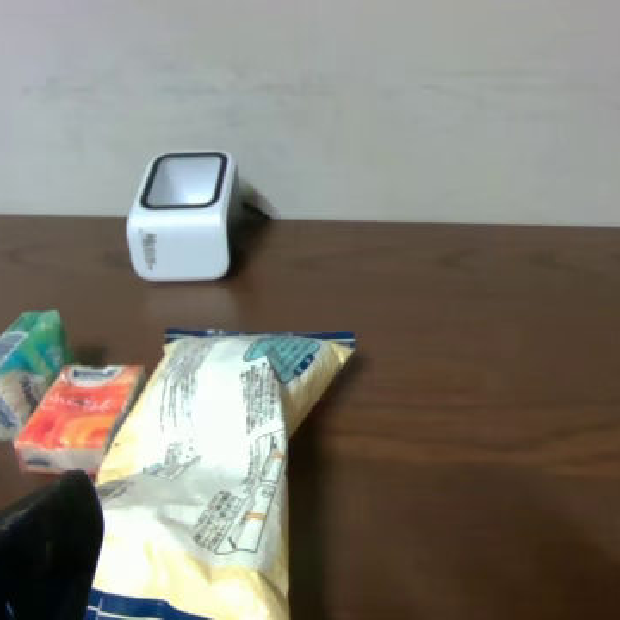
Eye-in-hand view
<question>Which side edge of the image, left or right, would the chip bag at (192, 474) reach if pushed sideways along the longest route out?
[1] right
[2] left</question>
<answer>[1] right</answer>
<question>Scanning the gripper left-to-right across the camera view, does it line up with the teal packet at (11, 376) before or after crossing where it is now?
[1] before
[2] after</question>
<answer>[1] before</answer>
